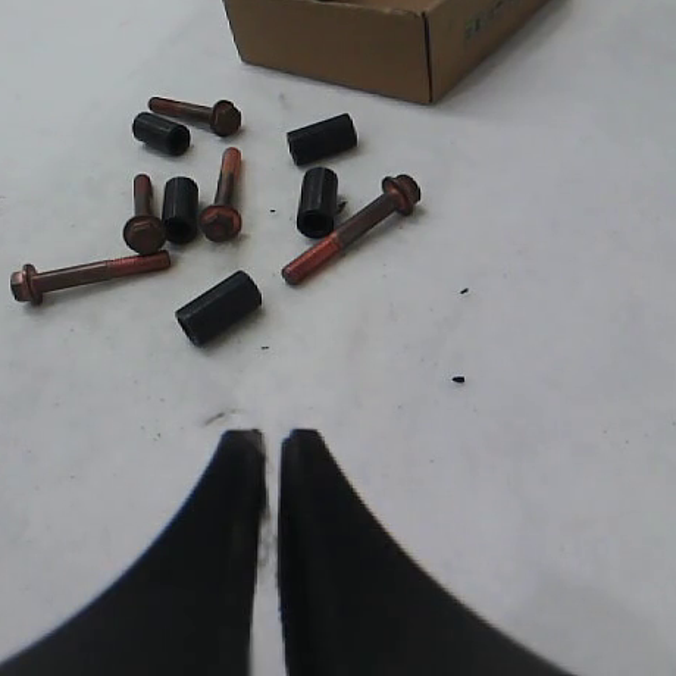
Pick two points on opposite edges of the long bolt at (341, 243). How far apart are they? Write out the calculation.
Physical size ~ 7.3 cm
Edge pixels: (296, 284), (414, 180)
Size in pixels = sqrt((414 - 296)**2 + (284 - 180)**2) = 157 px
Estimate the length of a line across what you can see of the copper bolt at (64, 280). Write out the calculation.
Physical size ~ 6.4 cm
Edge pixels: (10, 286), (148, 272)
Size in pixels = sqrt((148 - 10)**2 + (286 - 272)**2) = 139 px
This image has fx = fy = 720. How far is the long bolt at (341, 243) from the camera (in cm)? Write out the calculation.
Depth = focal length * physical size / size in pixels = 720 * 7.3 / 157 = 33.5 cm
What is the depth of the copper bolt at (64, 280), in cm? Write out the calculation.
Depth = focal length * physical size / size in pixels = 720 * 6.4 / 139 = 33.2 cm
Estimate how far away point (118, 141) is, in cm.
44.3
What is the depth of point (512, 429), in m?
0.250
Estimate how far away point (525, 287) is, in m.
0.293
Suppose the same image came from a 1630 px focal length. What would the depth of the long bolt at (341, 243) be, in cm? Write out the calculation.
Depth = focal length * physical size / size in pixels = 1630 * 7.3 / 157 = 75.8 cm
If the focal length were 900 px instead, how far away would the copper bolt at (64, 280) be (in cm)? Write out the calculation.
Depth = focal length * physical size / size in pixels = 900 * 6.4 / 139 = 41.4 cm
